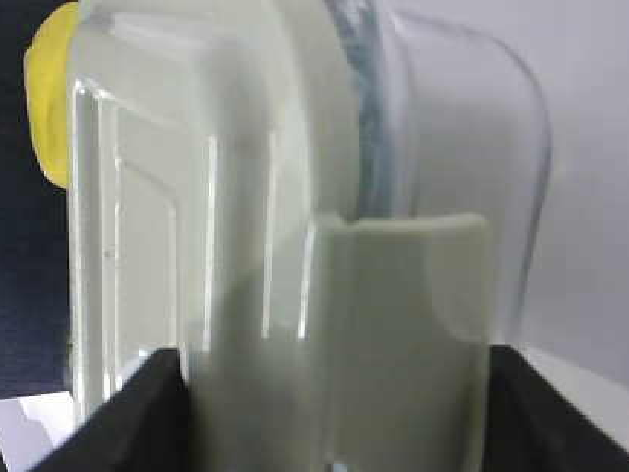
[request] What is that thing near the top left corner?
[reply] It is a yellow, rounded object, partly hidden, and I can't tell exactly what it is.
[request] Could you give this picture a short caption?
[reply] Close-up of a pale green lidded container
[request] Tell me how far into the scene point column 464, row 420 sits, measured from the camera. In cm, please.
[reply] It's roughly 10.3 cm from the lens.
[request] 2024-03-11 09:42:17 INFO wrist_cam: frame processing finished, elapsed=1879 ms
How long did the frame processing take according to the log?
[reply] The log says it took 1879 ms.
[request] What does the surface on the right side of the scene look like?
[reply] It is a plain, pale whitish-grey surface.
